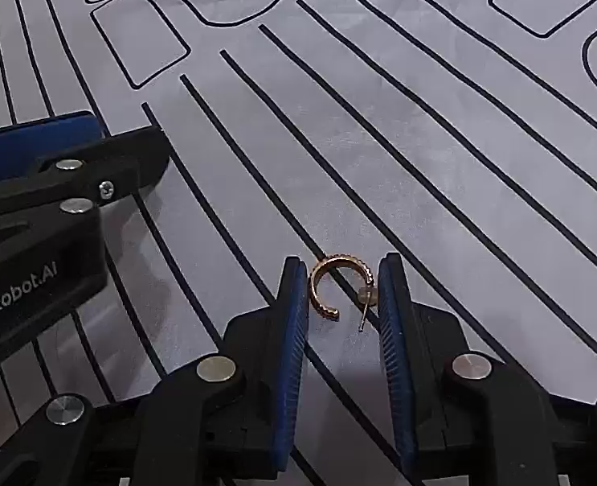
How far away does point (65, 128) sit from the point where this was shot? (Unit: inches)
6.1 in

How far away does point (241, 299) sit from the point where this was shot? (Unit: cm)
13.8 cm

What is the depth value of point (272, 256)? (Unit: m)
0.142 m

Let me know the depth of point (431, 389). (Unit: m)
0.079 m

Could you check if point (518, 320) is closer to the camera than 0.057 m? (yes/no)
No

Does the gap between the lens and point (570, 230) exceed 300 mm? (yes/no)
No

